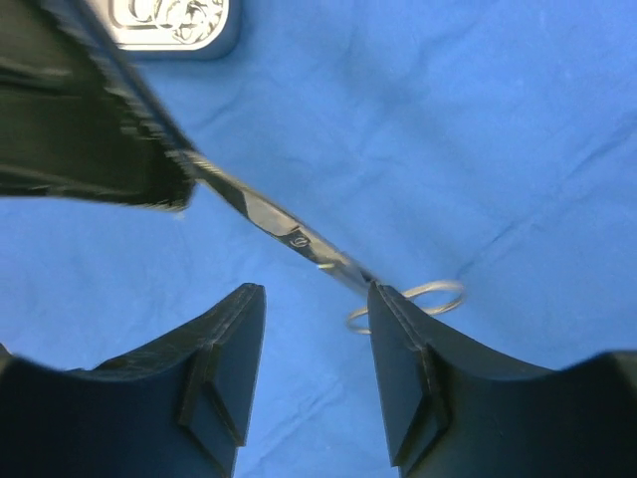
* **TCP lateral offset to the blue cloth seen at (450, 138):** right: 10 cm
* **the blue cloth z-depth:** 29 cm
